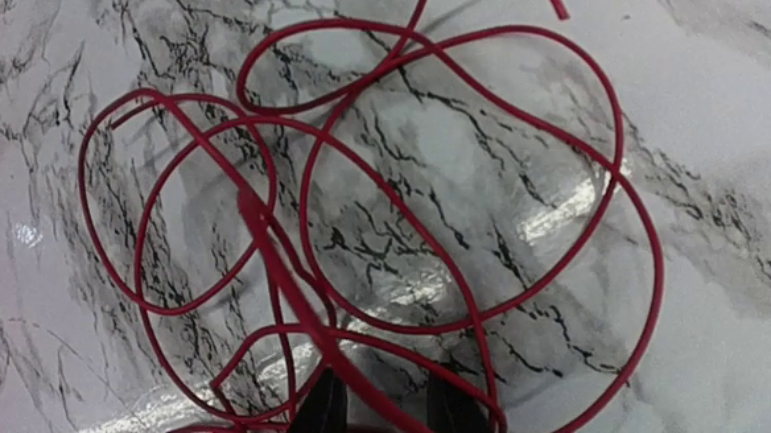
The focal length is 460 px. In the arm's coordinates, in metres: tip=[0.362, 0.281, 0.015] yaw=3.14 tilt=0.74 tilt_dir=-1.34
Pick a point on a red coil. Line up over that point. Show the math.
Red coil: pixel (243, 423)
Spot straight below the gripper: (393, 381)
Gap right in the image ≈ -0.041 m
Gap up in the image ≈ -0.015 m
Image right, in the arm's axes = (cos(yaw), sin(yaw)) = (cos(3.14), sin(3.14)) = (-1.000, 0.002)
Image up, in the arm's axes = (-sin(yaw), cos(yaw)) = (-0.002, -1.000)
Move = gap right · image right + gap up · image up = -0.041 · (-1.000, 0.002) + (-0.015) · (-0.002, -1.000) = (0.041, 0.015) m
New position = tip + move = (0.362, 0.281) + (0.041, 0.015) = (0.403, 0.296) m
Distance to move = √(0.041² + 0.015²) = 0.044 m
Lined up already (within 0.02 m)? 0.044 ≥ 0.02, so no
